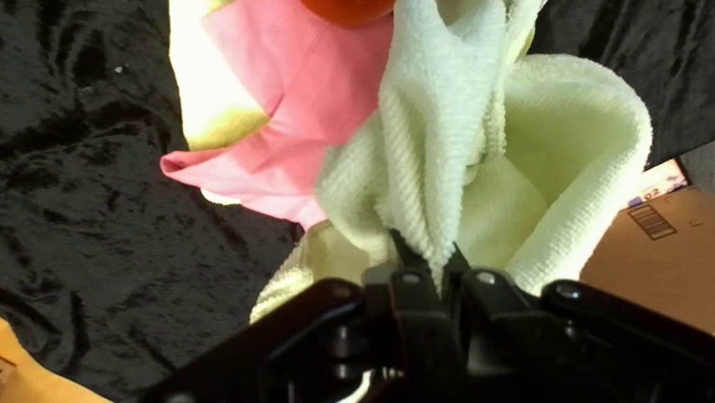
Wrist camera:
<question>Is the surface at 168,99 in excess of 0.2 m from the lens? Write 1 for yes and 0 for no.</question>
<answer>1</answer>
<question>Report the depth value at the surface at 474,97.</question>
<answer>16.1 cm.</answer>
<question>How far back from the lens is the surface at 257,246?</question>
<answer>44.1 cm.</answer>
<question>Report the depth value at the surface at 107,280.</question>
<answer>44.8 cm.</answer>
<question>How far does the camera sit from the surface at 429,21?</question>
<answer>16.3 cm.</answer>
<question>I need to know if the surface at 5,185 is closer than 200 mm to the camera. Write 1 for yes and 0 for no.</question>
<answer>0</answer>
